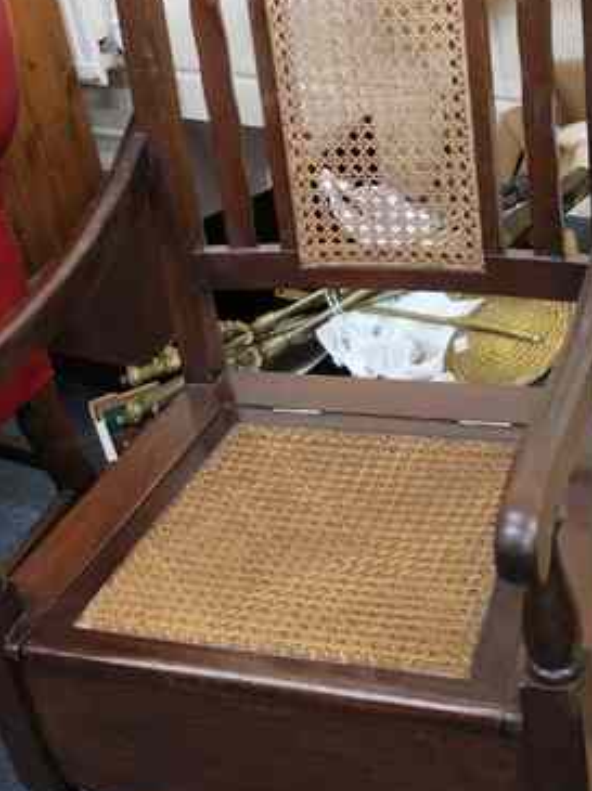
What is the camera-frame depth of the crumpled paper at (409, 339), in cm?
170.9
